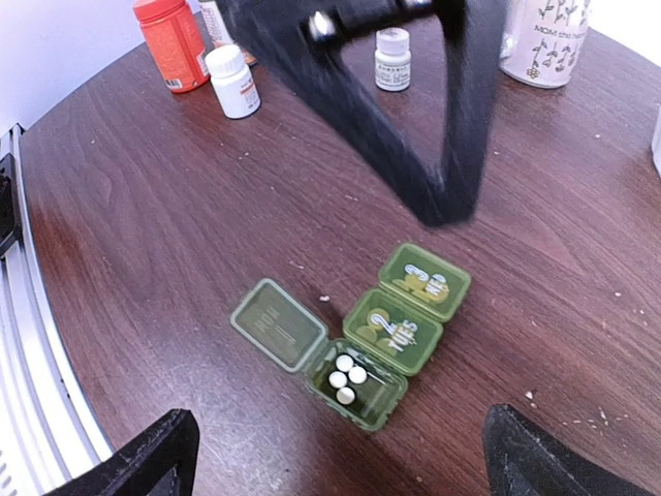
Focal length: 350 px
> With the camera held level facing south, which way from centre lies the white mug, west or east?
west
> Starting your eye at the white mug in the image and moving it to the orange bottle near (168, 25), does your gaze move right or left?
left
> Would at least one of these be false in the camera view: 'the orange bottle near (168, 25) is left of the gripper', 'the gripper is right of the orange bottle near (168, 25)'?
no
